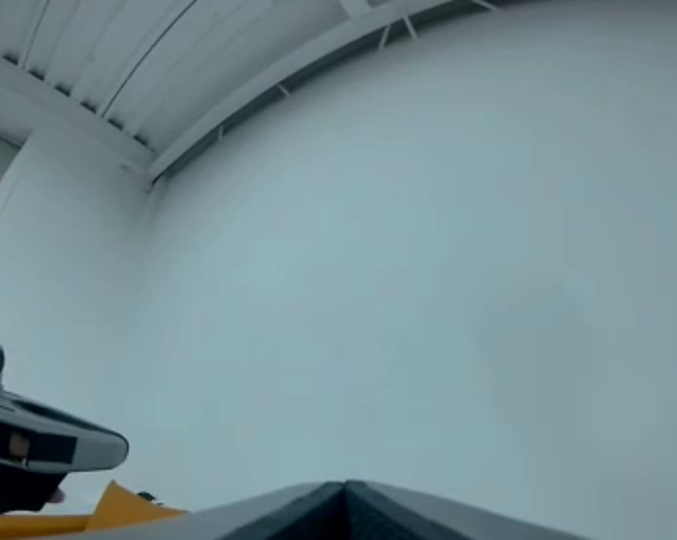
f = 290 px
Prompt: Relative to the camera, is the spot at (385, 351) nearer than the spot at (221, 326)?
A) Yes
B) No
Response: A)

Prompt: Estimate the camera's range to the spot at (358, 119).
A) 78.8 cm
B) 54.5 cm
C) 113.8 cm
D) 164.4 cm
Response: C)

Prompt: how far away is the spot at (393, 373) from the camera in this shot
A) 277.4 cm
B) 101.8 cm
C) 168.1 cm
D) 61.7 cm
Response: D)

Prompt: I'd like to know the distance between the spot at (599, 164) and the spot at (385, 351).
A) 152.4 cm
B) 70.4 cm
Response: B)

